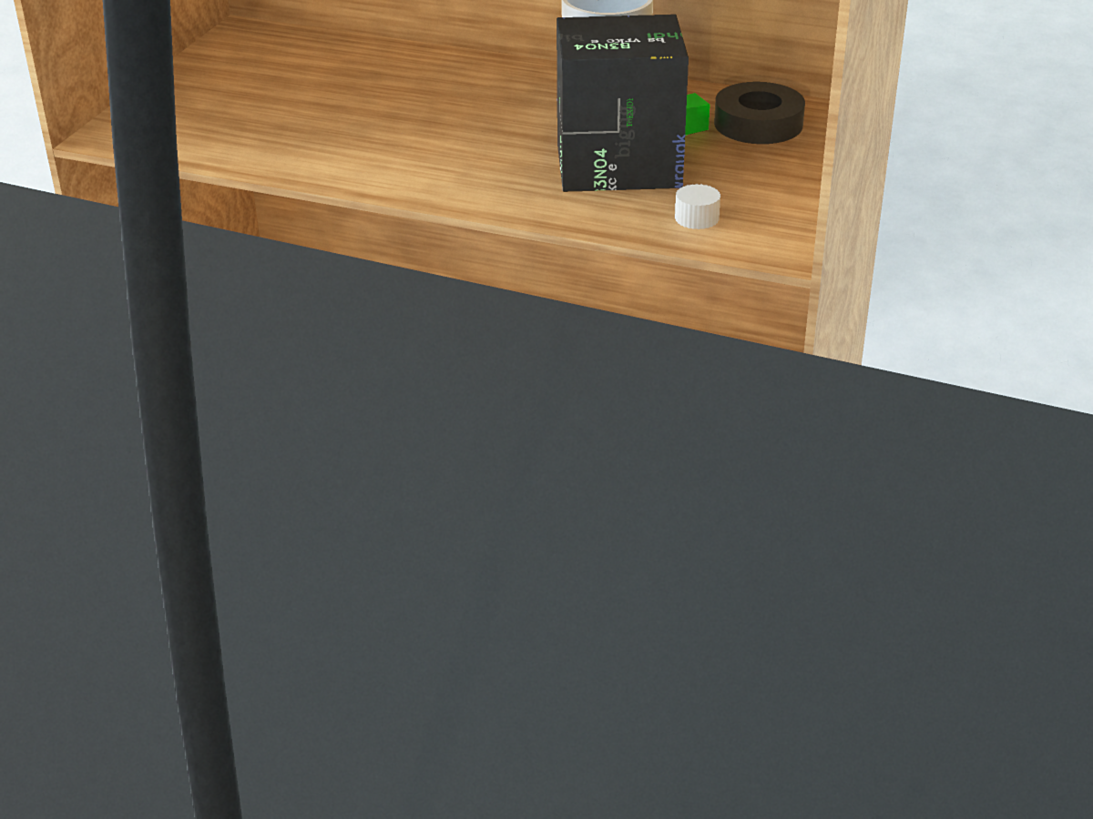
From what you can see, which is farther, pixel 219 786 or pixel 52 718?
pixel 52 718

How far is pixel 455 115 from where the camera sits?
1210 mm

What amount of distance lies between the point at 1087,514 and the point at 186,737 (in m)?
0.412

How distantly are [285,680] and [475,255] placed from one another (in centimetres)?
91.9

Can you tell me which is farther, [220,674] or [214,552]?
[214,552]

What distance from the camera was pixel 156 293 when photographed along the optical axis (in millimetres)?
232

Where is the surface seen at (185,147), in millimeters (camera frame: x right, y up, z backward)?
(-264, 191, -1171)

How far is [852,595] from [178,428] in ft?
1.195

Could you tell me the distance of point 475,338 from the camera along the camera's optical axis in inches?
27.56

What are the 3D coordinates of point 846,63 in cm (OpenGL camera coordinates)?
(17.5, 20.2, -93.4)

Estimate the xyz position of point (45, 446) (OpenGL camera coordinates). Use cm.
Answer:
(-20.0, -1.5, -64.0)

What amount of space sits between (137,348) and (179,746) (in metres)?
0.302

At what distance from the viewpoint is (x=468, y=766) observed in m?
0.504

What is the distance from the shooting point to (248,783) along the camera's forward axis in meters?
0.499

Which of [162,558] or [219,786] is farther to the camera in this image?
[219,786]

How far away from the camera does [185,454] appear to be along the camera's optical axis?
0.250m

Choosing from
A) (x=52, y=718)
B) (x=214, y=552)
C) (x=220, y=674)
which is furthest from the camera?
(x=214, y=552)

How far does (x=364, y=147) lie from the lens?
3.831 feet

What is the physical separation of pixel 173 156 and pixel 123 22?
0.069 ft

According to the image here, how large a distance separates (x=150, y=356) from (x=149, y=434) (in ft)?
0.049

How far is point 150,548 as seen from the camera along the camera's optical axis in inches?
23.21

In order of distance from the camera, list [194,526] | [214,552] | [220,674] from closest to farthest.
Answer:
[194,526] → [220,674] → [214,552]

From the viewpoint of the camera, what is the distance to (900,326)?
2.133 meters
